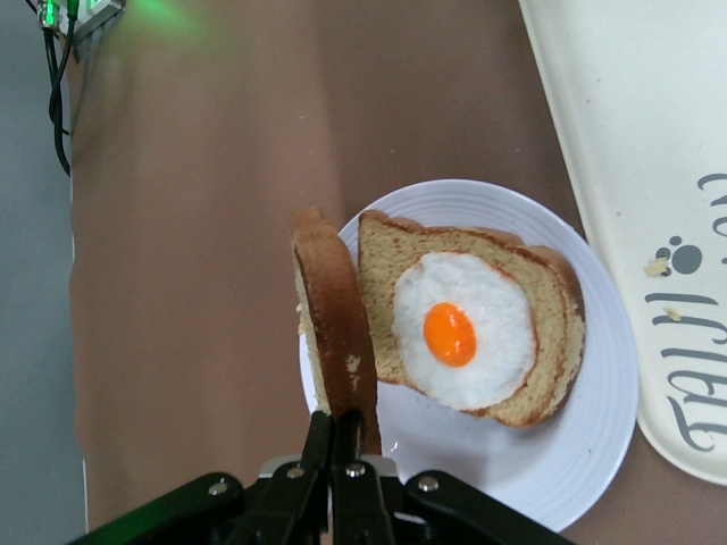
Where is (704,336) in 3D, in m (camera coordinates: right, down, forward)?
(0.168, 0.031, 0.216)

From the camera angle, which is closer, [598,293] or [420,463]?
[598,293]

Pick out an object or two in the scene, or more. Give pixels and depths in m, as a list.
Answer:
- egg toast [477,329]: 0.237 m
- bread slice [331,329]: 0.132 m
- plate [591,432]: 0.220 m

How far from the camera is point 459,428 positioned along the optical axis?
278 millimetres

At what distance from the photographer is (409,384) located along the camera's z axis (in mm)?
282

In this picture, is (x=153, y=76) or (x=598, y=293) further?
(x=153, y=76)

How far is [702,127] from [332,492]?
24.8 centimetres

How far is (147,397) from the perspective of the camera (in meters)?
0.529

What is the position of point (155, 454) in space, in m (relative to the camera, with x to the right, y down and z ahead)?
(-0.248, 0.213, 0.513)

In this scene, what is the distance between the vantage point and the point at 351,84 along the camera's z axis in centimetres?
36.0

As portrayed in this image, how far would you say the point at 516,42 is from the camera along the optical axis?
0.924 ft

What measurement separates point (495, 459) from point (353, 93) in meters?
0.290

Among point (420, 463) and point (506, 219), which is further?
point (420, 463)

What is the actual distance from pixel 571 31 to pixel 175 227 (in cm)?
43.2

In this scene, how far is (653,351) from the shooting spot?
0.748ft

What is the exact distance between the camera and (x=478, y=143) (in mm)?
294

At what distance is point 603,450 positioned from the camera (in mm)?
216

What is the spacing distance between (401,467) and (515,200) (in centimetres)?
18.5
